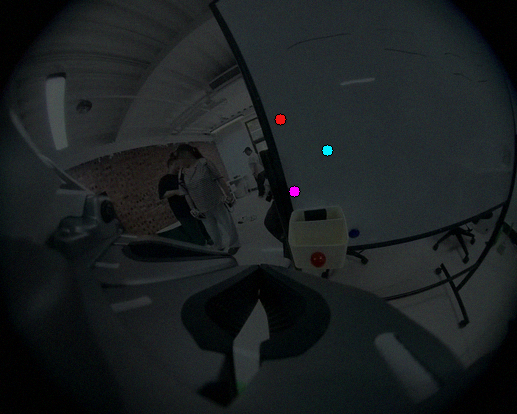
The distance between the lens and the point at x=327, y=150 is 22.3 cm.
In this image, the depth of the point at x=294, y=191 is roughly 28.8 cm.
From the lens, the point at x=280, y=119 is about 22.7 cm away.
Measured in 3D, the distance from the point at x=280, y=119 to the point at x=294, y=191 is 16.8 cm.
